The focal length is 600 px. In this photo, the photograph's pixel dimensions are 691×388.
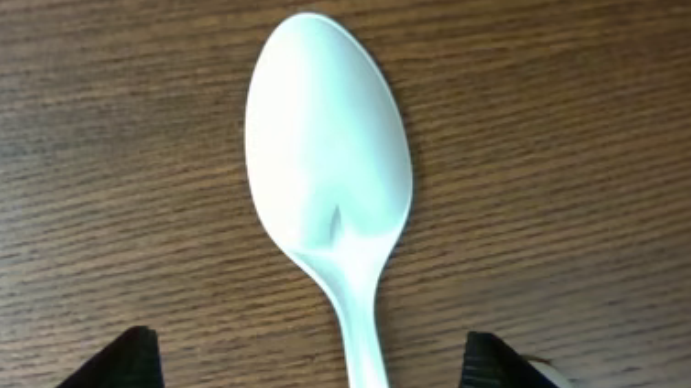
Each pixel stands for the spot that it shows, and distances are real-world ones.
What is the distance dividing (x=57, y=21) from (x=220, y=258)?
0.069 m

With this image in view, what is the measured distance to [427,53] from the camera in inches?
5.53

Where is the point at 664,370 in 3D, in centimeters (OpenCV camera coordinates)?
(7.6, 4.2, 15.0)

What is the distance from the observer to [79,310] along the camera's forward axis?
139mm

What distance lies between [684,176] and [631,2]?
0.044m

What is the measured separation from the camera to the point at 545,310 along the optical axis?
0.147 metres

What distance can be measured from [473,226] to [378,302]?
0.095 feet

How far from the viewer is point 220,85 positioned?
5.42 inches

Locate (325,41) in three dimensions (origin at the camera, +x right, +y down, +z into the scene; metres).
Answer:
(-0.005, -0.036, 0.135)

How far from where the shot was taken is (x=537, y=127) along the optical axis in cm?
14.4

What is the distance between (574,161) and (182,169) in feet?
0.306

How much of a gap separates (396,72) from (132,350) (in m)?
0.087

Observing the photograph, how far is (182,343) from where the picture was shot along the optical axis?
14.1 centimetres

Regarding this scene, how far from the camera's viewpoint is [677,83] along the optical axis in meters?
0.145

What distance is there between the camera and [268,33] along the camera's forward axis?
0.452ft

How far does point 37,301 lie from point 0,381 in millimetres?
21

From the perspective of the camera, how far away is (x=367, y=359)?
0.464 ft

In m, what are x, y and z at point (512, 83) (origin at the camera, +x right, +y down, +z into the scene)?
(0.040, -0.027, 0.142)
